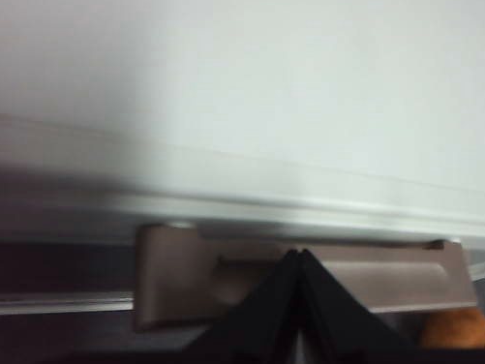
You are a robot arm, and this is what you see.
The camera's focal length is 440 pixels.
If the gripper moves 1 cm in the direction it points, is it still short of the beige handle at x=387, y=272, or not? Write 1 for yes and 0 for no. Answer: 1
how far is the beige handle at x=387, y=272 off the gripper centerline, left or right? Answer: To be in line with the beige handle at x=387, y=272, the fingertips should slide 3.0 cm to the right.
